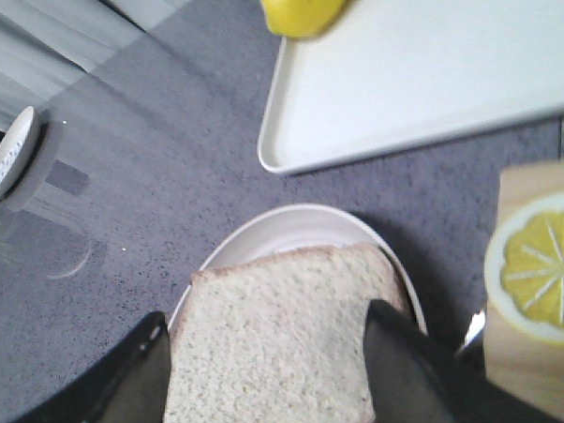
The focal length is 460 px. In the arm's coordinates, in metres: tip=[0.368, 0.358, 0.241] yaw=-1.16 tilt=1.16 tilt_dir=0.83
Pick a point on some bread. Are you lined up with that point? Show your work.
Bread: at (273, 356)
Spot straight below the gripper: (468, 416)
Gap right in the image ≈ -0.060 m
Gap up in the image ≈ 0.026 m
Image right, in the arm's axes = (cos(yaw), sin(yaw)) = (cos(-1.16), sin(-1.16)) = (0.399, -0.917)
Image up, in the arm's axes = (-sin(yaw), cos(yaw)) = (0.917, 0.399)
Move = gap right × image right + gap up × image up = -0.060 × (0.399, -0.917) + 0.026 × (0.917, 0.399) = (0.000, 0.065) m
Goal = tip + move = (0.368, 0.358) + (0.000, 0.065) = (0.368, 0.423) m
Distance to move = √(0.000² + 0.065²) = 0.065 m
Lined up (within 0.02 m)? 0.065 ≥ 0.02, so no
